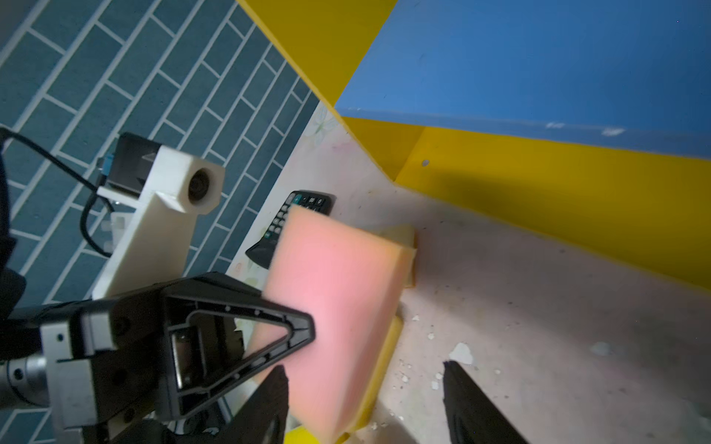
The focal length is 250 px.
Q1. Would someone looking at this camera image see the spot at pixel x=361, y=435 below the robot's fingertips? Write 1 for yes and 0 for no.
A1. 1

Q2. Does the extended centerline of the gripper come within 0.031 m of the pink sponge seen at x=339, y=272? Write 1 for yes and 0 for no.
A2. 1

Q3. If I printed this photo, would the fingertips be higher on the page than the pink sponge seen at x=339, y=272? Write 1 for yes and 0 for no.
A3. 0

